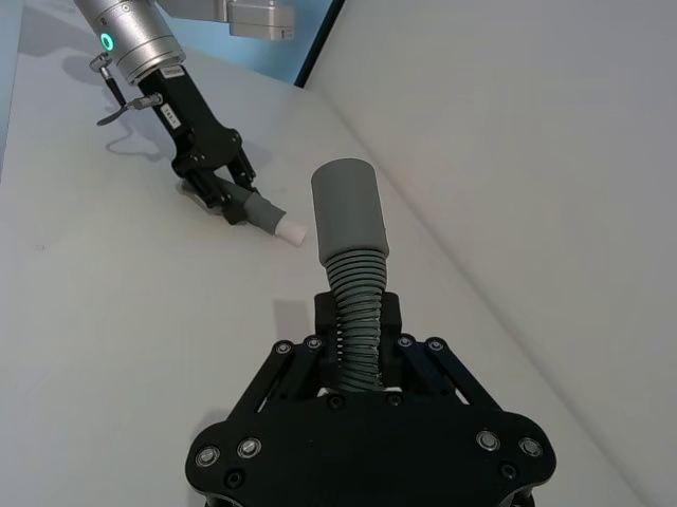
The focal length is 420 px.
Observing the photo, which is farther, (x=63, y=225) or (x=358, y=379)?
(x=63, y=225)

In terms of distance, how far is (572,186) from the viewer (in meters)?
0.534

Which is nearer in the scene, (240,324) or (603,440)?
(240,324)

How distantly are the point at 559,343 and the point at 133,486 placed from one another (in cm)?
51.9

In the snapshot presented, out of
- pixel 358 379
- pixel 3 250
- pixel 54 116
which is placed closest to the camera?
pixel 358 379

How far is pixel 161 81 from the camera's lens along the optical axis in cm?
34.1

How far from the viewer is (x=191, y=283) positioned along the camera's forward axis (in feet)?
1.042

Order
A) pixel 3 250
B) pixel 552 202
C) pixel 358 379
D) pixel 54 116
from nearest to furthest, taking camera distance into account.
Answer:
pixel 358 379 < pixel 3 250 < pixel 54 116 < pixel 552 202

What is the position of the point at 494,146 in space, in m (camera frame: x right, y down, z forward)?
(0.235, -0.164, 0.632)

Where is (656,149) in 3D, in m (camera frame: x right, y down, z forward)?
(0.353, -0.116, 0.459)

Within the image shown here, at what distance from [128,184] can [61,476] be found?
24.9cm

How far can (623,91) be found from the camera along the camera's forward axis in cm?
48.4

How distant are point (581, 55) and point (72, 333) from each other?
621 millimetres

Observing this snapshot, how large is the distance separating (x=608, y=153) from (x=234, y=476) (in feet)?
1.833

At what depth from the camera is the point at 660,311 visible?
17.95 inches

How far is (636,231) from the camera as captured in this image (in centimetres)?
47.5

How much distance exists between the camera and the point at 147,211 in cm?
35.4

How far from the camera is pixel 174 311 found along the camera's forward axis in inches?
11.53

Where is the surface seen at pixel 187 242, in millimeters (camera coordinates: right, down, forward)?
(-128, -9, 348)

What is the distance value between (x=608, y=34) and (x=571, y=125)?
0.354 ft

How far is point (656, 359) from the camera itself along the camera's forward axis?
45.9cm

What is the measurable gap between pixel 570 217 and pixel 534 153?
0.343 feet

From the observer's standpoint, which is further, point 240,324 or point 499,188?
point 499,188
